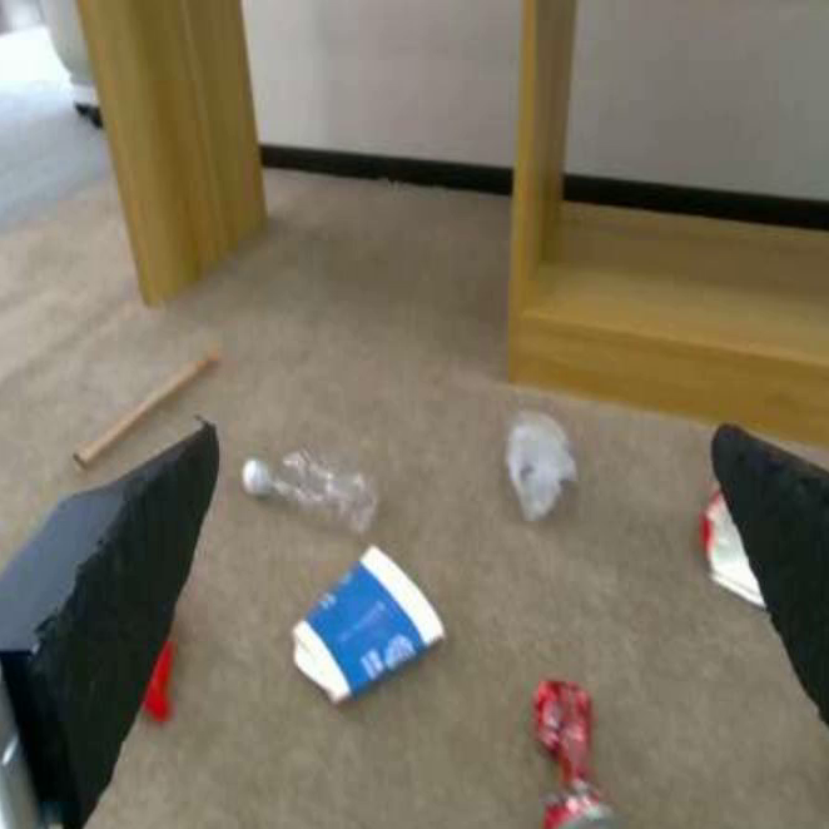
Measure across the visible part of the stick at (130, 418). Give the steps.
Real size ≈ 25.6 cm
Endpoints: (76, 463), (217, 349)
Size in pixels = √((217 - 76)² + (463 - 349)²) = 181 px
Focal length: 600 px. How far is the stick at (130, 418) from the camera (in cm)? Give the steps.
Distance = focal length · real size / size in pixels = 600 · 25.6 / 181 = 84.9 cm
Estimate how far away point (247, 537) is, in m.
0.703
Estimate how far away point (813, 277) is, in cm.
88.6
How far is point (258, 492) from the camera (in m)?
0.738
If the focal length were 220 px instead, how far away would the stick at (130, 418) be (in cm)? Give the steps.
Distance = focal length · real size / size in pixels = 220 · 25.6 / 181 = 31.1 cm
